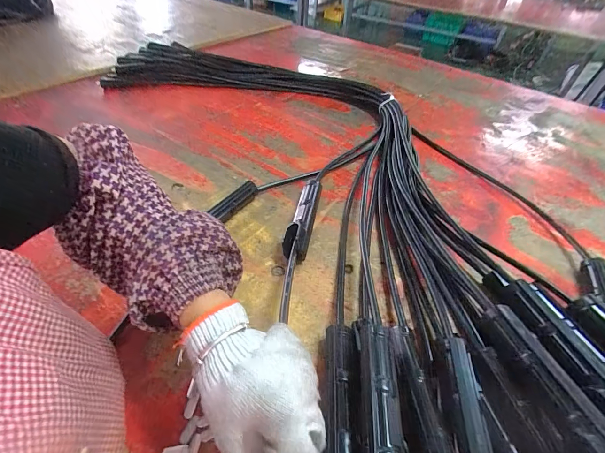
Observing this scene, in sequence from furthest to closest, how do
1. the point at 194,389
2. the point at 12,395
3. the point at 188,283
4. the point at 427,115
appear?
the point at 427,115, the point at 194,389, the point at 188,283, the point at 12,395

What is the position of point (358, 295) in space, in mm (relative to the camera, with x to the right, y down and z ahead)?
(72, 89, 388)

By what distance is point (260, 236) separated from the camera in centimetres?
44.7

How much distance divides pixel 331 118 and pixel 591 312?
1.833ft

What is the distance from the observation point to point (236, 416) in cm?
20.1

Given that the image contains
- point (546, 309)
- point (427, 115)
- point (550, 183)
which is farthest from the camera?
point (427, 115)

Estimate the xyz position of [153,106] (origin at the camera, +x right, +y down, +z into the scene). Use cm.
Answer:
(-35.6, -28.8, 71.9)

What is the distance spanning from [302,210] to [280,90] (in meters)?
0.463

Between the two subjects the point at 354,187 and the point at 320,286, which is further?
the point at 354,187

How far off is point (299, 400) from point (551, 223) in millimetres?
528

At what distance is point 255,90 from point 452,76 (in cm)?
59.1

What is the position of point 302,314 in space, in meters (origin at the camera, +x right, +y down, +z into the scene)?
(0.000, 0.107, 0.364)

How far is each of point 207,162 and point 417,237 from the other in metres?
0.391

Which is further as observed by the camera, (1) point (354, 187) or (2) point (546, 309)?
(1) point (354, 187)

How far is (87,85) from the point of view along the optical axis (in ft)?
2.446

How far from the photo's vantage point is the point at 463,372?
0.901 ft

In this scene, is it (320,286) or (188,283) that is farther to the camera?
(320,286)

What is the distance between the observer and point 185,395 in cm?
29.3

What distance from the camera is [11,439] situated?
156mm

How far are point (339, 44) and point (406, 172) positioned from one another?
0.664m

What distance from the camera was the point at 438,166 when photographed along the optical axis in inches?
23.33

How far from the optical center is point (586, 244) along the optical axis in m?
0.477

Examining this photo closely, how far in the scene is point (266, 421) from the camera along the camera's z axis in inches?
7.60
